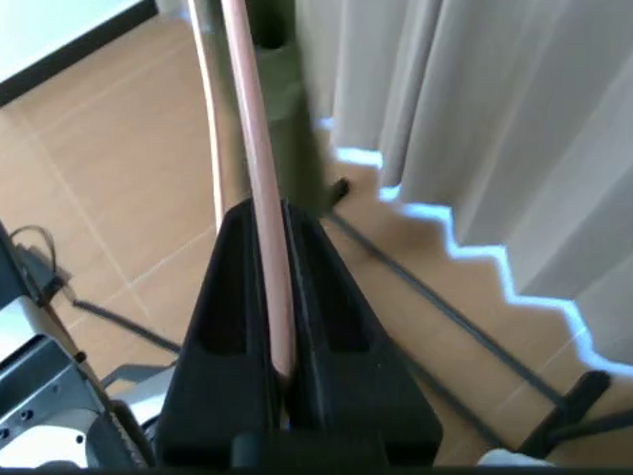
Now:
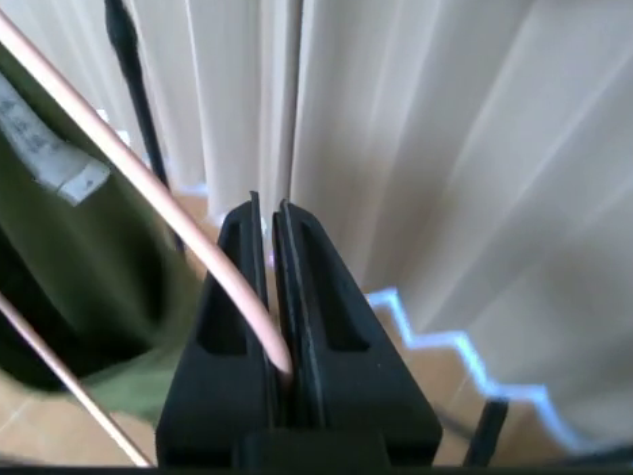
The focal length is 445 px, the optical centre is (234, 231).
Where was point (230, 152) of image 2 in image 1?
[362, 69]
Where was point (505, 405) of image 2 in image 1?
[607, 379]
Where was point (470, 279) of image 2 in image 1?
[593, 231]
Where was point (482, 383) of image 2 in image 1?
[586, 352]
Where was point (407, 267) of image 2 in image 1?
[524, 213]
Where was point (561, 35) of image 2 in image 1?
out of view
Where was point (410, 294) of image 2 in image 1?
[522, 246]
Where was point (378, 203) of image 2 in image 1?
[505, 135]
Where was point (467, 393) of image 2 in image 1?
[564, 359]
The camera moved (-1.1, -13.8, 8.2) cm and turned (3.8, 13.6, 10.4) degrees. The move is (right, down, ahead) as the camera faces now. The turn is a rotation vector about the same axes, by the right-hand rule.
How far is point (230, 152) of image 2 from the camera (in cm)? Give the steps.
Same point in image 1: (362, 69)
Lens distortion: small
Without the rotation = (362, 69) rotated by (-3.8, -13.6, -10.4) degrees = (225, 96)
Shift in y = 96 − 152 = -56 px
Pixels from centre = 96 − 231 = -135 px
Depth = (focal length × move down − pixels from centre × move ahead) ÷ shift = (445 × (-13.8) − (-135) × 8.2) ÷ (-56) = (-6141 − (-1107)) ÷ (-56) = -5034 ÷ (-56) = 89.9 cm
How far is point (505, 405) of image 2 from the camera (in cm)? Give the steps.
Same point in image 1: (607, 379)
Lens distortion: too large to triangulate
Depth ≈ 100.2 cm
